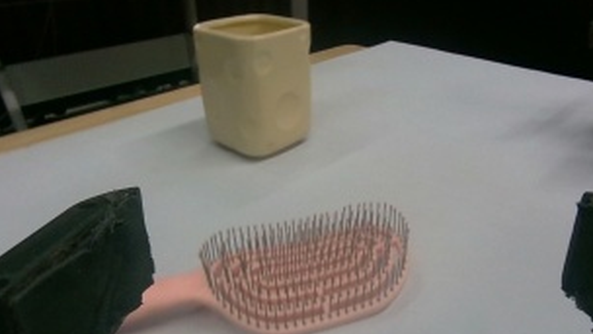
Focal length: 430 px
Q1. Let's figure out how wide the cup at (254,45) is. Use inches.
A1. 3.8 in

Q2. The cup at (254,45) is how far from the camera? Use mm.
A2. 330 mm

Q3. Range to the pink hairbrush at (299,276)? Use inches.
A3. 9.8 in

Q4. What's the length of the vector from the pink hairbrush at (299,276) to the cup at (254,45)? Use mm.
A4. 186 mm

